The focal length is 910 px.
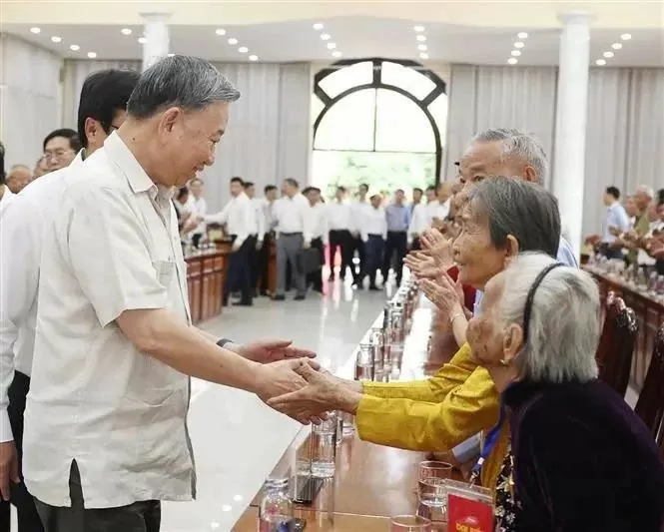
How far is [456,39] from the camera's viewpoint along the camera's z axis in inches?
522

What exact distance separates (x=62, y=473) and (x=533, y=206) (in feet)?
3.42

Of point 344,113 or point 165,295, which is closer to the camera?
point 165,295

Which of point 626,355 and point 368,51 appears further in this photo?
point 368,51

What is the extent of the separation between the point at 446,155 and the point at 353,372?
13.2 meters

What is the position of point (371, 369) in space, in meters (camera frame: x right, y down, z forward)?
(0.14, 0.35, 3.08)

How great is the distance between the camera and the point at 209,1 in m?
12.3

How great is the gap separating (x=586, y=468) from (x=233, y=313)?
362 inches

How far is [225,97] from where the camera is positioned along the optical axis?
70.4 inches

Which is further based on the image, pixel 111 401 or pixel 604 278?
pixel 604 278

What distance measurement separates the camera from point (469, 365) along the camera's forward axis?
7.22 feet

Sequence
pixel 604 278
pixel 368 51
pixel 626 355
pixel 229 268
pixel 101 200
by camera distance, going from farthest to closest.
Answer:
pixel 368 51, pixel 229 268, pixel 604 278, pixel 626 355, pixel 101 200

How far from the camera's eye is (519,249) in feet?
5.86

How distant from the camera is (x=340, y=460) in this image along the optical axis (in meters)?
2.28

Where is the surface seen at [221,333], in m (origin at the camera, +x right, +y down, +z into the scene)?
(-1.07, 0.65, 8.78)

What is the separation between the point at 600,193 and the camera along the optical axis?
50.5ft

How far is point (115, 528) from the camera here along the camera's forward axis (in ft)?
5.65

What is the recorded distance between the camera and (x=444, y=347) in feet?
13.0

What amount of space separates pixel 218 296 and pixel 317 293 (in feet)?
9.34

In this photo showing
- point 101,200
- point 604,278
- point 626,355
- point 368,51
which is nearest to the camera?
point 101,200

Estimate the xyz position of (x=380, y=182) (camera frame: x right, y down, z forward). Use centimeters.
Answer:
(90, -155, 1681)

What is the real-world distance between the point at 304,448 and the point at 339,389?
25 centimetres

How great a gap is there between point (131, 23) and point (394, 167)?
19.3 ft
